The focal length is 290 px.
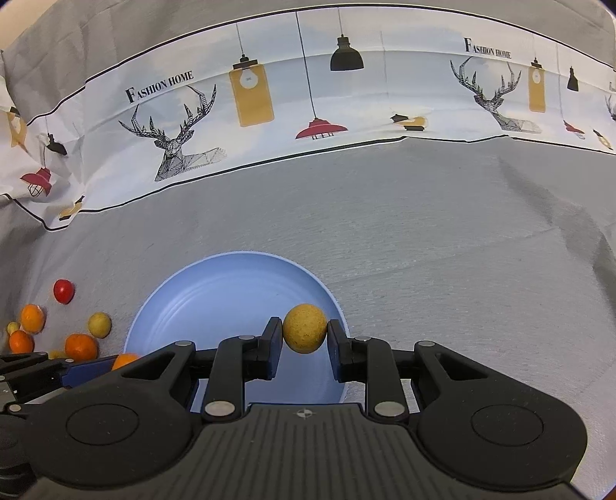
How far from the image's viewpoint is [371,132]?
0.402 m

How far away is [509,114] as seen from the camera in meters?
0.433

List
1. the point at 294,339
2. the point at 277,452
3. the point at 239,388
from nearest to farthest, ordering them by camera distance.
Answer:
1. the point at 277,452
2. the point at 239,388
3. the point at 294,339

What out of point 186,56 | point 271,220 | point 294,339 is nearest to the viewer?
point 294,339

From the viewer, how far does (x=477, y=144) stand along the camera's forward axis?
36.9cm

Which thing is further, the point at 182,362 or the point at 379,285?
the point at 379,285

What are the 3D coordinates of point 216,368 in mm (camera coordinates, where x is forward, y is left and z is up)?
(76, 26, -32)

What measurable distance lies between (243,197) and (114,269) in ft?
0.633

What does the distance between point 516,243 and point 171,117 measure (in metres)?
0.566

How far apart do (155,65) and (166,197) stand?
248 mm

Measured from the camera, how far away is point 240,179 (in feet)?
1.229

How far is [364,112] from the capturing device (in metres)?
0.441

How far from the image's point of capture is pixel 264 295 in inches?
10.27

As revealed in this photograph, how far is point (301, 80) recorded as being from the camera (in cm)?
42.5

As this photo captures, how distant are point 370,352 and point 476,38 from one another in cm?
60.5

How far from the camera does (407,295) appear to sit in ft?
0.819

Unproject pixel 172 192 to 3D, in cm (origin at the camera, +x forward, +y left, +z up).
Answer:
(38.2, 19.4, 9.5)

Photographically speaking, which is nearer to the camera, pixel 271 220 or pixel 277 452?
pixel 277 452

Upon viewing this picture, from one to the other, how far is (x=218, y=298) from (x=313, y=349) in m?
0.157

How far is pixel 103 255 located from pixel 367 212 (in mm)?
349

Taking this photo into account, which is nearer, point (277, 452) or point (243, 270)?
point (277, 452)

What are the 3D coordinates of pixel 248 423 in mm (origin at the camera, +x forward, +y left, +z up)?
(53, 12, -35)

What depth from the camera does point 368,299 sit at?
0.831ft
